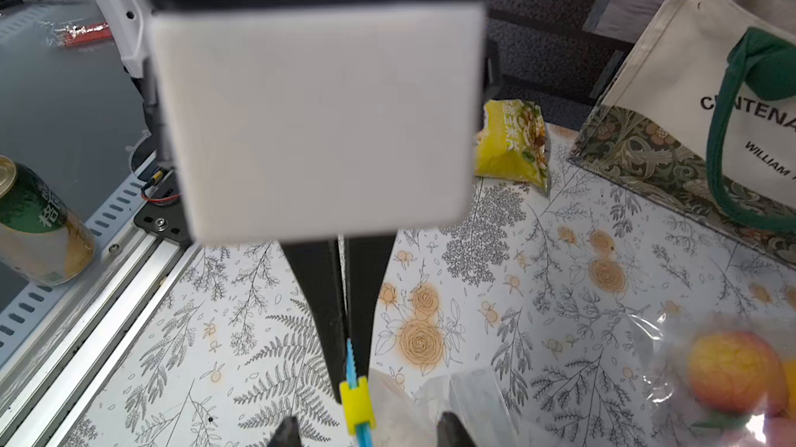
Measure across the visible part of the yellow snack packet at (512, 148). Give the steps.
Actual span ≈ 10.0 cm
Edges: (512, 100), (512, 180)
Span in pixels = 180 - 100 = 80 px
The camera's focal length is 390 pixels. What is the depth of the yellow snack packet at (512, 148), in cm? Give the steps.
Depth = focal length · actual span / span in pixels = 390 · 10.0 / 80 = 48.8 cm
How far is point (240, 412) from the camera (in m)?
0.332
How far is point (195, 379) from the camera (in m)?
0.345
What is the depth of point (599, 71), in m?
0.536
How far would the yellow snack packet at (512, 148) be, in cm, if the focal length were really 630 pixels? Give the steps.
Depth = focal length · actual span / span in pixels = 630 · 10.0 / 80 = 78.8 cm
